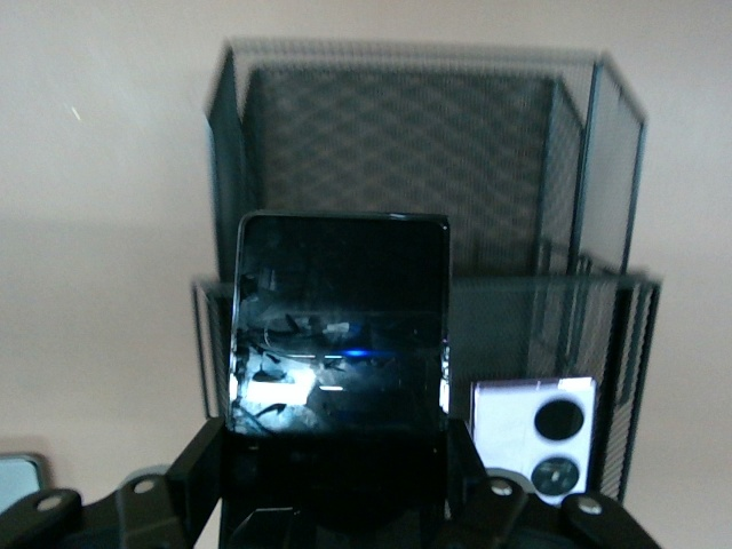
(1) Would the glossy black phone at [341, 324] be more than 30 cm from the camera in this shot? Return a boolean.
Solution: false
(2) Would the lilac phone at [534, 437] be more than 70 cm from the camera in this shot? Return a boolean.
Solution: false
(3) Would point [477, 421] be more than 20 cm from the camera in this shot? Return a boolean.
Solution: true
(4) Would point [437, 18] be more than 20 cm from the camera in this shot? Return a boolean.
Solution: true
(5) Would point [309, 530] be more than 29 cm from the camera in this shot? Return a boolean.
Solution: false
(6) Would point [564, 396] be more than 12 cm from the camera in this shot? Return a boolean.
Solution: true
